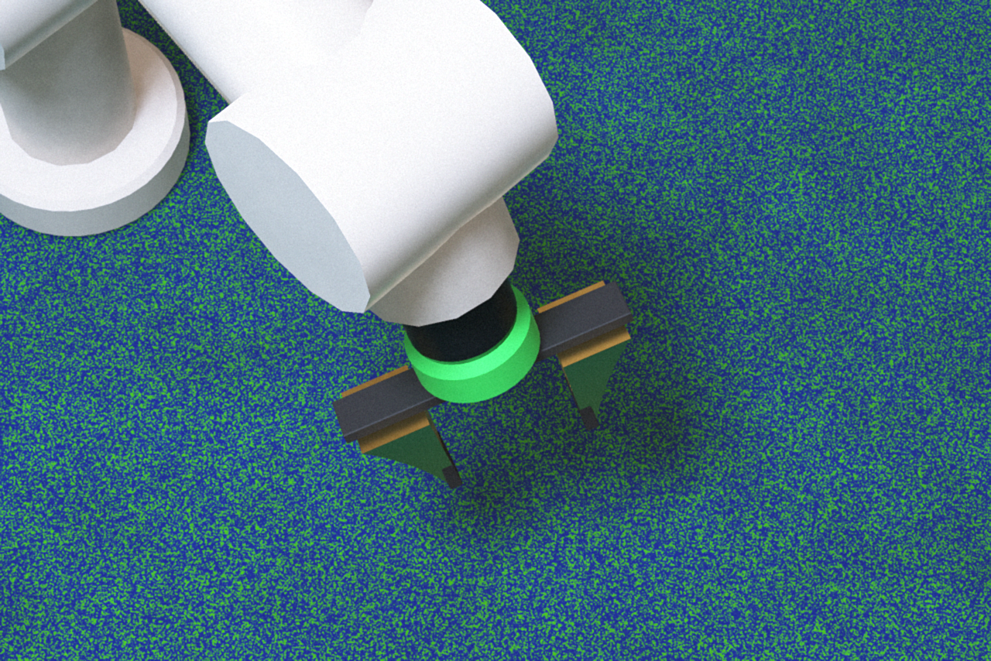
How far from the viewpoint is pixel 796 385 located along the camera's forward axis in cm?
117.8

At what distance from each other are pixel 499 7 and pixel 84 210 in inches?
10.54

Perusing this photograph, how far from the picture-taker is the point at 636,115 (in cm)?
125.0

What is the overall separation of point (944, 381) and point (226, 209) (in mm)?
392

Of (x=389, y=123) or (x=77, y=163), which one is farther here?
(x=77, y=163)

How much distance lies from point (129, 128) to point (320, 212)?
0.408 metres

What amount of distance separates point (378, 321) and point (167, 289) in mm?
113

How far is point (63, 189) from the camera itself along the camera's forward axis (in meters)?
1.178

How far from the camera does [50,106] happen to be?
113.3cm

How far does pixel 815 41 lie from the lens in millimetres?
1275

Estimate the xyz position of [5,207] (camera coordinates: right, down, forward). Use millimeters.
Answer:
(-259, -65, 1193)

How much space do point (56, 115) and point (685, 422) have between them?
14.08 inches

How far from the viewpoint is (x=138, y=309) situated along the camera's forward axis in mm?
1187

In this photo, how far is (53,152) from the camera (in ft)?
3.849

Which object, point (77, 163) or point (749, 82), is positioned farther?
point (749, 82)

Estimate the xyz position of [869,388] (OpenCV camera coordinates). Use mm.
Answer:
(195, 31, 1179)

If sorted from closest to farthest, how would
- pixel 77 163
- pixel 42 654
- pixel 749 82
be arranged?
1. pixel 42 654
2. pixel 77 163
3. pixel 749 82

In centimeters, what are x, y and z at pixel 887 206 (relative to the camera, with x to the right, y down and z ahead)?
(21.3, -6.8, 122.8)

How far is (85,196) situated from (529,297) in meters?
0.238

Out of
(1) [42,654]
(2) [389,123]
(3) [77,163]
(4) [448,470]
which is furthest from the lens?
(3) [77,163]

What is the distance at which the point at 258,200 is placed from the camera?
0.856 meters

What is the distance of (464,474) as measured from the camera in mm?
1151
